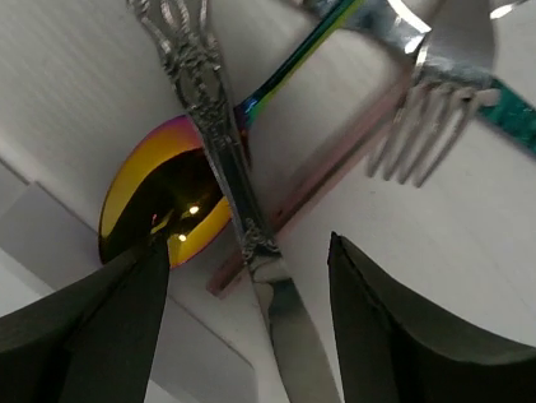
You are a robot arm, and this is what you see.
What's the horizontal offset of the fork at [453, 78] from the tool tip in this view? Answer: Centering the tool tip on the fork at [453, 78] calls for a sideways translation of 0.069 metres to the right.
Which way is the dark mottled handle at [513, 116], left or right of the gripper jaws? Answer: With the gripper as reference, the dark mottled handle at [513, 116] sits to the right.
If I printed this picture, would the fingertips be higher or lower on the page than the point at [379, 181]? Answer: In the picture, the fingertips appear lower than the point at [379, 181].
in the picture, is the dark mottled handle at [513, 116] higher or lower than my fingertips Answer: The dark mottled handle at [513, 116] is higher in the picture.
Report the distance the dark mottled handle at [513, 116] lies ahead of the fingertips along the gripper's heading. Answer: The remaining forward travel before the fingers are even with the dark mottled handle at [513, 116] is 0.049 metres.
